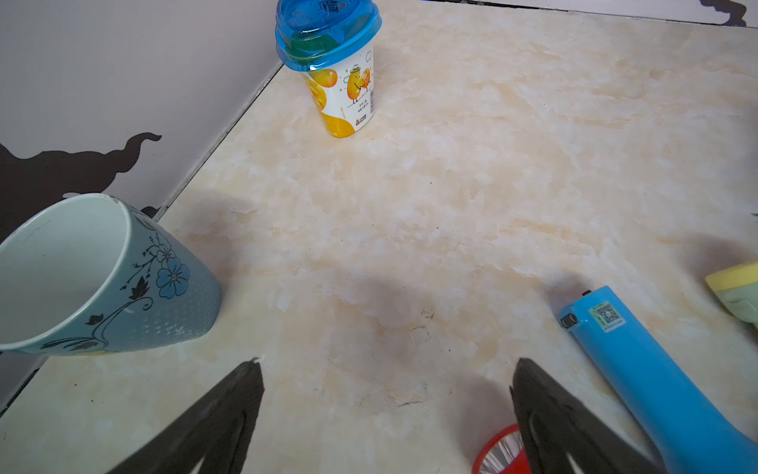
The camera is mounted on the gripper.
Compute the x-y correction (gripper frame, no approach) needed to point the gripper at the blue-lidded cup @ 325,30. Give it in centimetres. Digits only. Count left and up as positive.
[4.6, 12.5]

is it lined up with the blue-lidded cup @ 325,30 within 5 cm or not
no

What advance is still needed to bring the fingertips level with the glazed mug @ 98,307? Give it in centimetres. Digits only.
3.8

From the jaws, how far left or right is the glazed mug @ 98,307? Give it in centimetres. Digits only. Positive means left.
14.0

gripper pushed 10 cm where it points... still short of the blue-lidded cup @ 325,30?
yes

